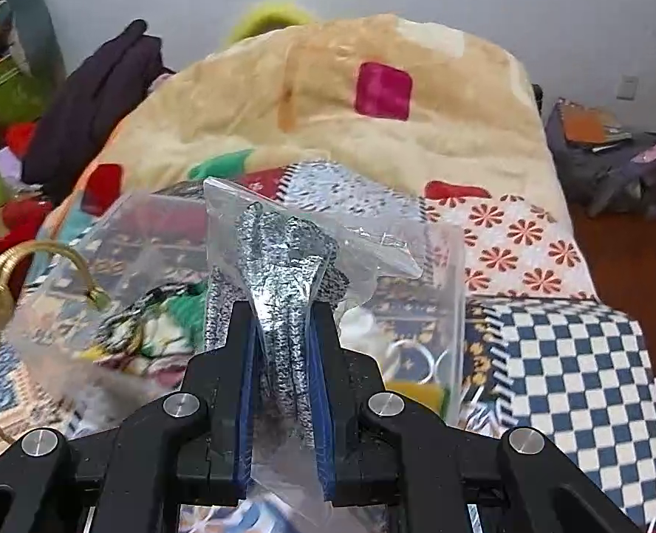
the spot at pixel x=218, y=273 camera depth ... 13 cm
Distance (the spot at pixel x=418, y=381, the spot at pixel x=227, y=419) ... 15 cm
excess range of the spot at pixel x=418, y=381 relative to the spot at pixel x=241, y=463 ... 14 cm
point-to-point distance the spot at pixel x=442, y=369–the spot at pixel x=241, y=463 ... 16 cm
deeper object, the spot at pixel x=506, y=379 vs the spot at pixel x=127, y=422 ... The spot at pixel x=506, y=379
